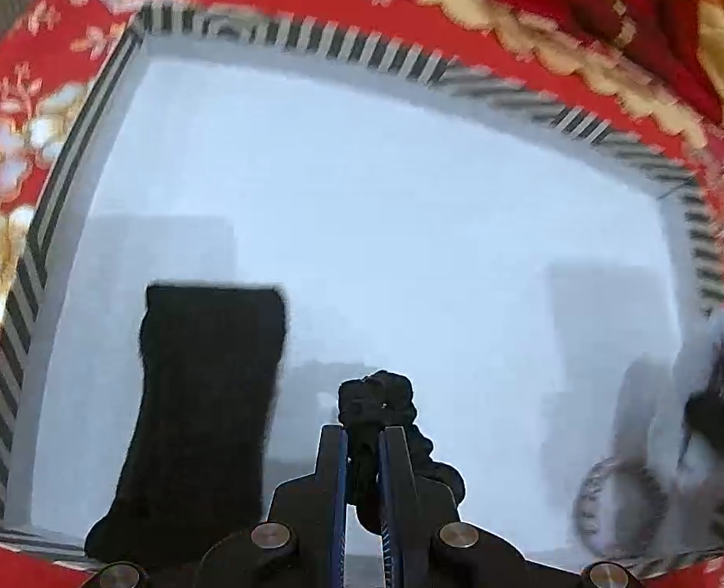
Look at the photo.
Let me know the depth of pixel (497, 248). No need to be exact.
Approx. 22 cm.
depth of pixel (52, 245)
No need to be exact.
Approx. 15 cm.
How far into the scene is pixel (55, 476), counting from the camera? No need to be exact.
Approx. 14 cm.
